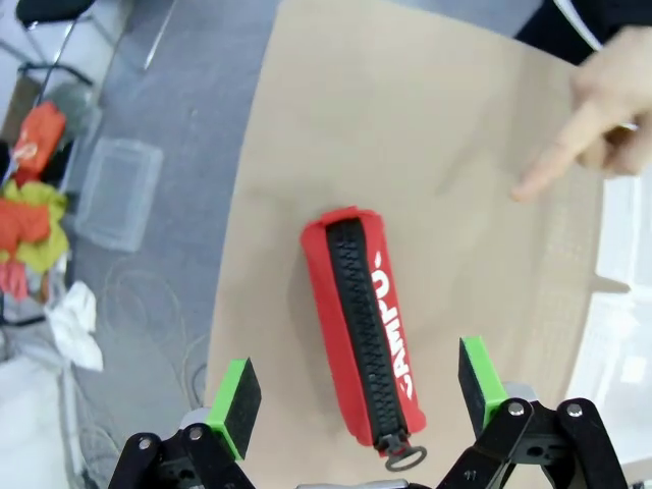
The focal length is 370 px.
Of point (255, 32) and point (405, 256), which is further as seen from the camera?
point (255, 32)

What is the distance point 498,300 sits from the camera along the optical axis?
36.5 cm

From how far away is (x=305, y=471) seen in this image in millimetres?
366

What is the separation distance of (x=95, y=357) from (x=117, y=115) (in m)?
0.938

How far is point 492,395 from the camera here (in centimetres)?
9.1

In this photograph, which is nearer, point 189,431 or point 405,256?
point 189,431

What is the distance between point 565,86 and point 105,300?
1448 mm

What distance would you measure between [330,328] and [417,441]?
195 mm

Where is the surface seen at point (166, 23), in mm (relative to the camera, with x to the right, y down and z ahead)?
(-662, -933, 1218)

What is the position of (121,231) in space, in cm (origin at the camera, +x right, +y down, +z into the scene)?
(-74.0, -7.0, 119.0)

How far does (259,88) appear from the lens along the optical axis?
13.92 inches

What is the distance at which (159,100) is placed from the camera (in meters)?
1.220

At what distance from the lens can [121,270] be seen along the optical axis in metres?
1.196

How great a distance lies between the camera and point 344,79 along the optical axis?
0.355 m

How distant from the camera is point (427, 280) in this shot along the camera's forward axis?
0.362 meters

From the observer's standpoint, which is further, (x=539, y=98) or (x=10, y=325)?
(x=10, y=325)

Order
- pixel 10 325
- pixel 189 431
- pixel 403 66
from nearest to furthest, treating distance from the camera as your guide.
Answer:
pixel 189 431 → pixel 403 66 → pixel 10 325

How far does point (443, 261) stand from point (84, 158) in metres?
1.352

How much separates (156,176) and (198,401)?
32.45 inches

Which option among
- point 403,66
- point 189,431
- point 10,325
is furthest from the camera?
point 10,325

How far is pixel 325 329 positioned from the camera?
0.298 m

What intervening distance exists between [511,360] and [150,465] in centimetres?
38.9

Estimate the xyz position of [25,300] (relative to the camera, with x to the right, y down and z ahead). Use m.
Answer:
(-1.179, 0.191, 1.094)
